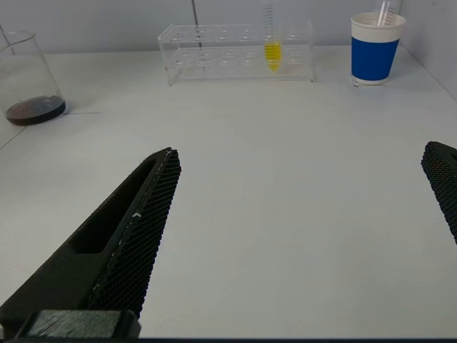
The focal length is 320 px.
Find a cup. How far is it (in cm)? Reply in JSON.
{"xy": [374, 38], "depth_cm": 45.1}
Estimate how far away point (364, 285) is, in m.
0.230
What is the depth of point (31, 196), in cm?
31.7
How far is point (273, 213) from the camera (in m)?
0.290
